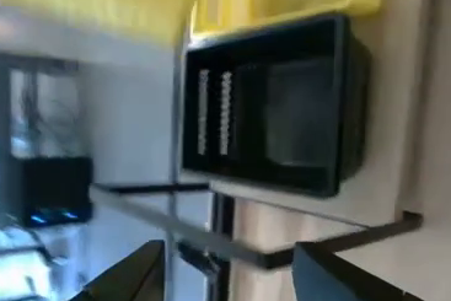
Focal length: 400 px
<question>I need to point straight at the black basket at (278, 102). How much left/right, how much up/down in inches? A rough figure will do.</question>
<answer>right: 2 and up: 0</answer>
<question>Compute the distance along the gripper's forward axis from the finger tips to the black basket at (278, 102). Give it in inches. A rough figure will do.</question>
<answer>10</answer>
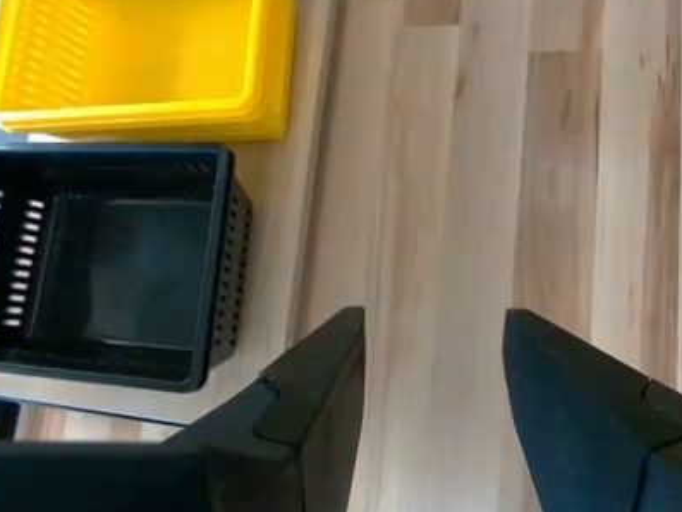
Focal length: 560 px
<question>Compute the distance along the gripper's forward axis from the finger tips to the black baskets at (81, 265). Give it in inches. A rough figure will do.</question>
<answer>8</answer>
